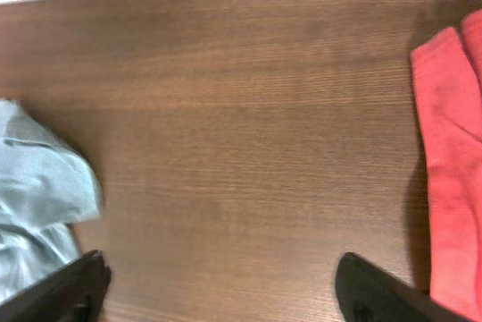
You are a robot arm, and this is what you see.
**Question:** In the gripper's own coordinates, how far up or down is the orange-red cloth garment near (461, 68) from its approach axis in centimeters? Leave out the unit. Positive means down.
**Answer:** -4.1

